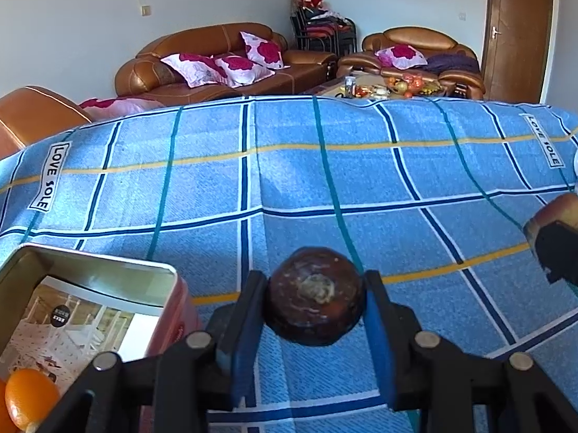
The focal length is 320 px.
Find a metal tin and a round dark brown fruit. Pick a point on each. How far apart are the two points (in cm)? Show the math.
Metal tin: pixel (91, 271), depth: about 16.6 cm
Round dark brown fruit: pixel (314, 299), depth: about 10.1 cm
Offset in the image plane: about 14.4 cm
Depth offset = 16.6 - 10.1 = 6.5 cm
Total distance = sqrt(offset in the image plane^2 + depth offset^2) = sqrt(14.4^2 + 6.5^2) = 15.8 cm
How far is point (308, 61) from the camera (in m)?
3.064
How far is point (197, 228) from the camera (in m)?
0.246
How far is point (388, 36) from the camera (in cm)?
331.7
